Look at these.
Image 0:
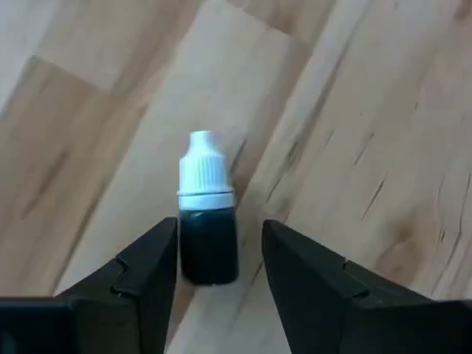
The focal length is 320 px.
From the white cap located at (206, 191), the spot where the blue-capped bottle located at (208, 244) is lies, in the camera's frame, 0.1 centimetres right, 1.7 centimetres down and 0.0 centimetres forward.
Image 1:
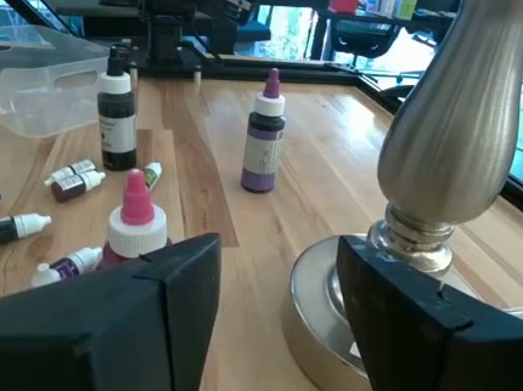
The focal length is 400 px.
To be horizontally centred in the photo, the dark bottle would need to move right.
